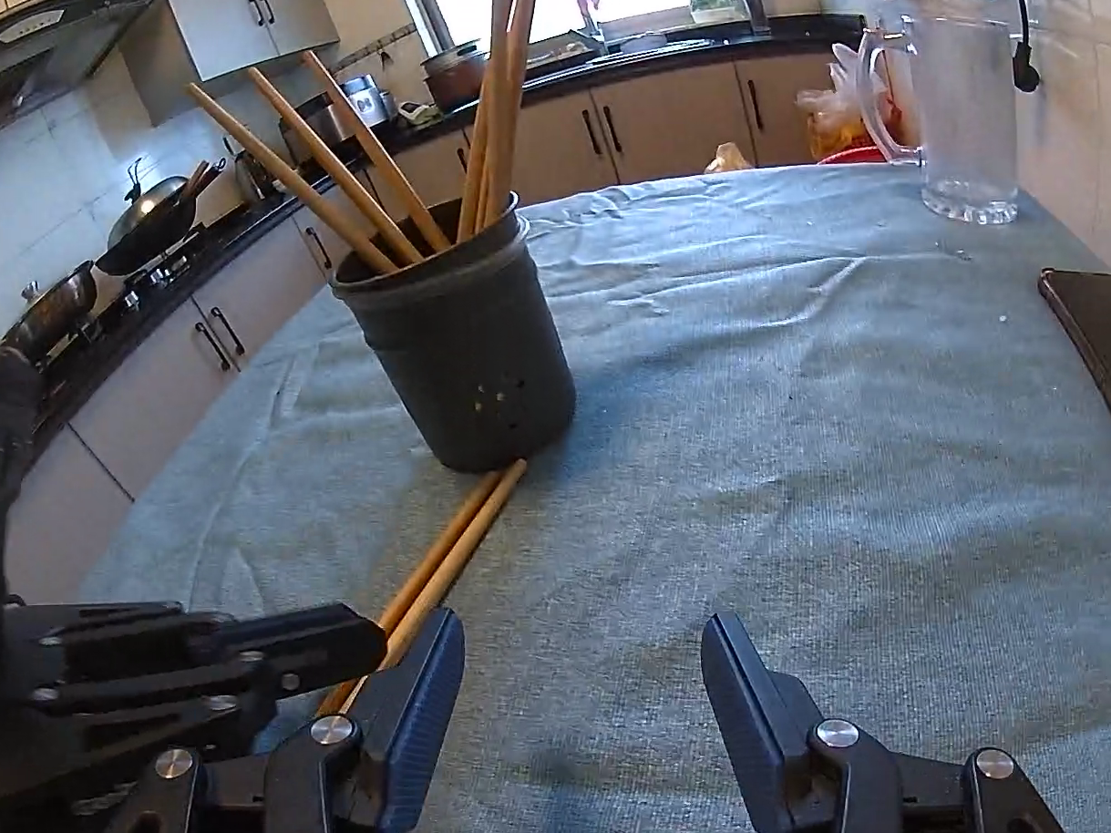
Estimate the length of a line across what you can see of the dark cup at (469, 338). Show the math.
Real size ≈ 7.1 cm
Opposite edges: (382, 366), (550, 314)
Size in the image = √((550 - 382)² + (366 - 314)²) = 176 px
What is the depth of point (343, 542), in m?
0.24
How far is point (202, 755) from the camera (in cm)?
9.3
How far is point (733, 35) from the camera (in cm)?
126.4
